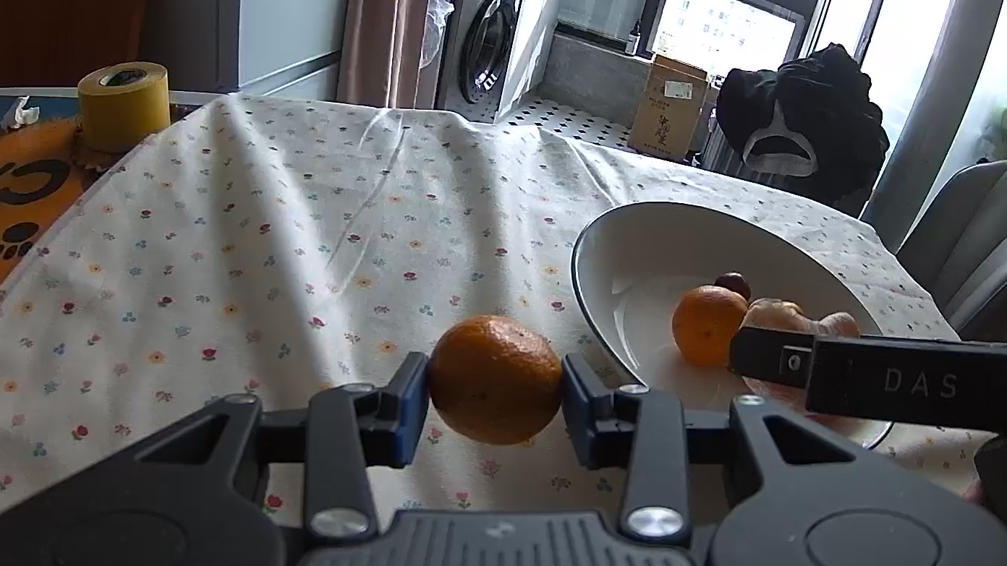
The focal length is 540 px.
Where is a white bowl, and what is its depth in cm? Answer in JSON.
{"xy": [647, 252], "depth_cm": 32.0}
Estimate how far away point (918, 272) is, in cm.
99.5
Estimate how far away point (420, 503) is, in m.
0.183
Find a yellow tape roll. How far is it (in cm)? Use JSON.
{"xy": [124, 105], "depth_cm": 32.5}
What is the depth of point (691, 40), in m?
2.587
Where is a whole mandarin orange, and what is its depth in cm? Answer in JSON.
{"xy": [494, 373], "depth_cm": 13.0}
